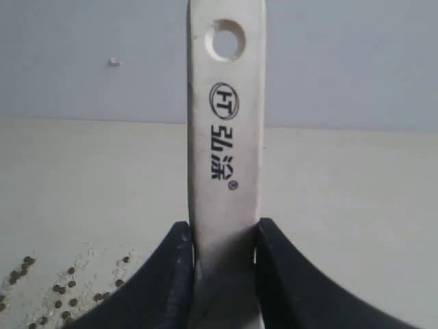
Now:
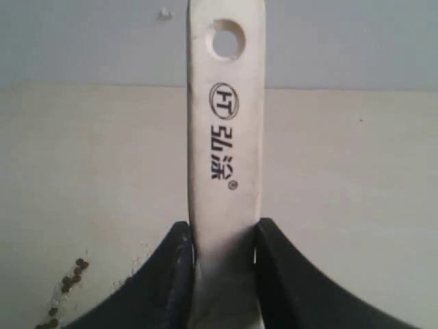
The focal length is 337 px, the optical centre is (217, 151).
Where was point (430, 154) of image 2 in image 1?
[307, 171]
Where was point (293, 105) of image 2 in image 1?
hidden
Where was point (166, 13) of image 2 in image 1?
[115, 62]
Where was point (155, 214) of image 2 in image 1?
[96, 220]
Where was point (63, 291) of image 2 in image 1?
[10, 282]
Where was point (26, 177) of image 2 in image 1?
out of view
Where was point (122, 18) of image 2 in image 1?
[77, 63]
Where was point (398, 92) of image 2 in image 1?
[292, 129]
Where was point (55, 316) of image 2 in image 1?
[3, 301]
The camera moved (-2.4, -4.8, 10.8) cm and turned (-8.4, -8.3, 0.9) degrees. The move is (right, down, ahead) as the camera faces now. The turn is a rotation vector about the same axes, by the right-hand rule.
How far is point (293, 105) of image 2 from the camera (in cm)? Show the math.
Match in image 1: hidden, so can't triangulate
Estimated depth ≈ 47.7 cm
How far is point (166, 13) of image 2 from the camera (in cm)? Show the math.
Match in image 1: (115, 62)
Lens distortion: small
With the camera's turn undone = (115, 62) rotated by (8.4, 8.3, -0.9) degrees = (161, 12)
Disparity in x = 161 − 166 = -5 px, too small to triangulate
Estimated depth ≈ 48.9 cm
